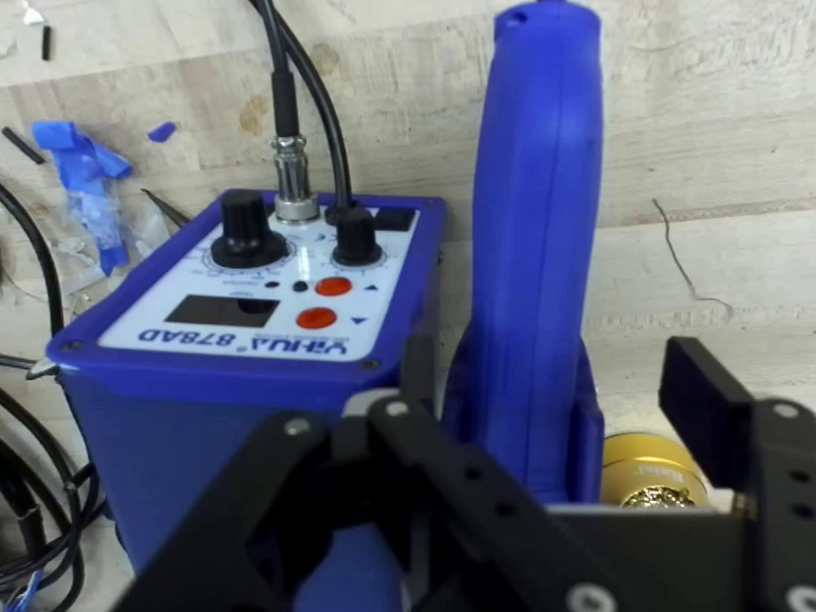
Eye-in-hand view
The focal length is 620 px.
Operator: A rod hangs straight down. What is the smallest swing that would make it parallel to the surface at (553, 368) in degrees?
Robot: 68
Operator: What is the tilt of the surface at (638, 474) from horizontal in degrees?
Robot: 81
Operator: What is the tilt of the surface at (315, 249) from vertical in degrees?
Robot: 0
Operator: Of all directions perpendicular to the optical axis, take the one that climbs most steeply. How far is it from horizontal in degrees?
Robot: 31
